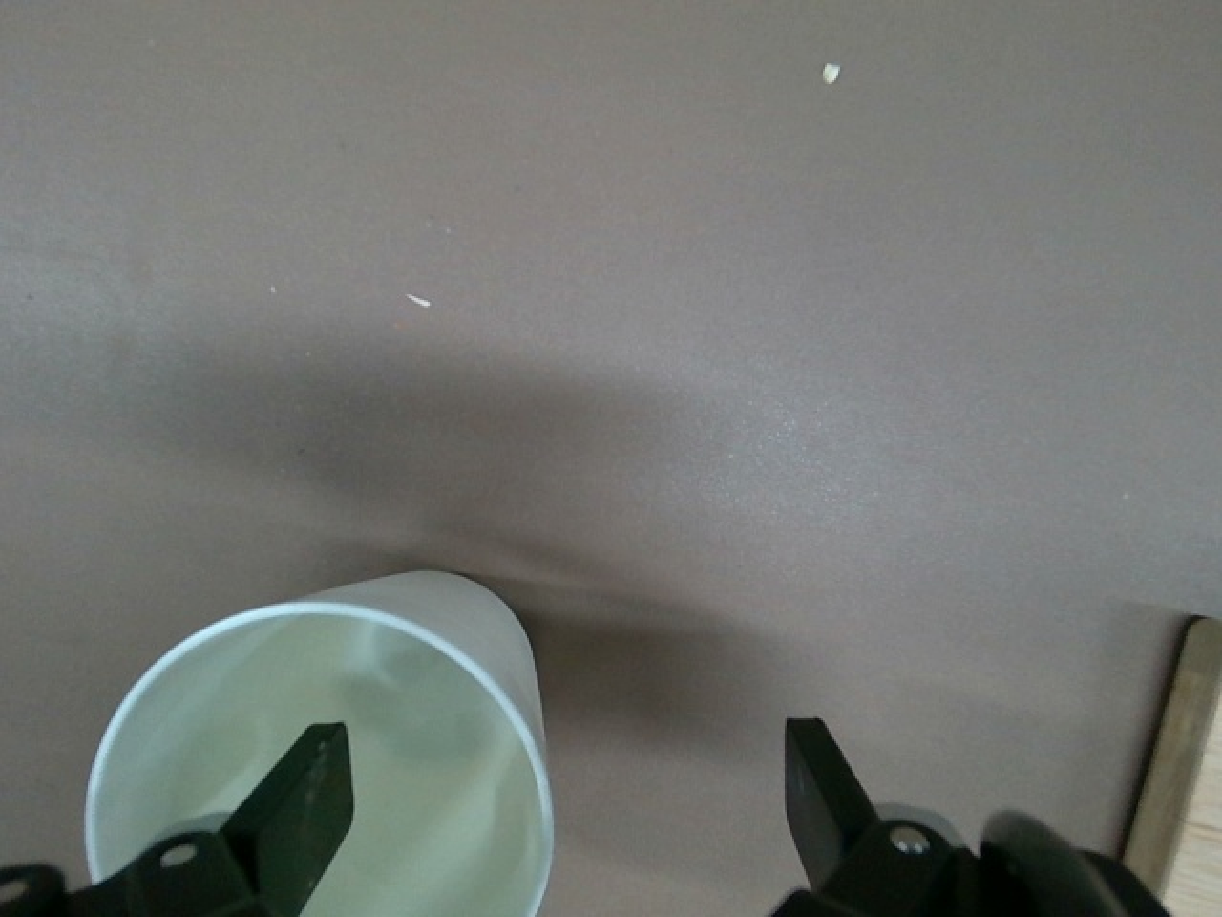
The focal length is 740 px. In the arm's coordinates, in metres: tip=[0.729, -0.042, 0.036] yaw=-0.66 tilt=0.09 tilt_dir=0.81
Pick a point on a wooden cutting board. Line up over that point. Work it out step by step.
Wooden cutting board: pixel (1173, 851)
Going straight down, the gripper lands at: (566, 730)
Gap right in the picture ≈ 0.158 m
Gap up in the picture ≈ -0.045 m
Picture right, in the arm's axes = (cos(yaw), sin(yaw)) = (cos(-0.66), sin(-0.66)) = (0.790, -0.613)
Picture up, in the arm's axes = (-sin(yaw), cos(yaw)) = (0.613, 0.790)
Move = gap right · picture right + gap up · picture up = 0.158 · (0.790, -0.613) + (-0.045) · (0.613, 0.790) = (0.097, -0.132) m
New position = tip + move = (0.729, -0.042) + (0.097, -0.132) = (0.826, -0.174) m
Distance to move = √(0.097² + (-0.132)²) = 0.164 m
Lined up before the move (within 0.02 m)? 0.164 ≥ 0.02, so no
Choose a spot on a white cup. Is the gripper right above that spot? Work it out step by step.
White cup: pixel (413, 658)
Going straight down, the gripper lands at: (566, 730)
Gap right in the picture ≈ -0.043 m
Gap up in the picture ≈ 0.006 m
Picture right, in the arm's axes = (cos(yaw), sin(yaw)) = (cos(-0.66), sin(-0.66)) = (0.790, -0.613)
Picture up, in the arm's axes = (-sin(yaw), cos(yaw)) = (0.613, 0.790)
Move = gap right · picture right + gap up · picture up = -0.043 · (0.790, -0.613) + 0.006 · (0.613, 0.790) = (-0.030, 0.031) m
New position = tip + move = (0.729, -0.042) + (-0.030, 0.031) = (0.699, -0.011) m
Distance to move = √((-0.030)² + 0.031²) = 0.043 m
Lined up (within 0.02 m)? 0.043 ≥ 0.02, so no
